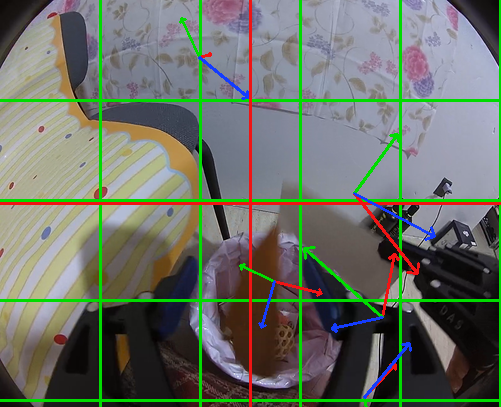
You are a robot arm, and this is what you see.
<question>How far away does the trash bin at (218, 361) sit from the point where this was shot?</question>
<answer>0.207 m</answer>
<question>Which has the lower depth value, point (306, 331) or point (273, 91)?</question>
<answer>point (306, 331)</answer>
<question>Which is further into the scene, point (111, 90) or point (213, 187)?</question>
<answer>point (111, 90)</answer>
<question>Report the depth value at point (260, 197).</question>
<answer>0.695 m</answer>
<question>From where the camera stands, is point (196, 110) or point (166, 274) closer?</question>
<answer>point (166, 274)</answer>
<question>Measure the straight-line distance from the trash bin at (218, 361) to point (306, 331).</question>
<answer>0.222 m</answer>
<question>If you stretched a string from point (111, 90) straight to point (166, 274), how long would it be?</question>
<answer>0.611 m</answer>
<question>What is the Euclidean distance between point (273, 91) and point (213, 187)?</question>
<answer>0.293 m</answer>
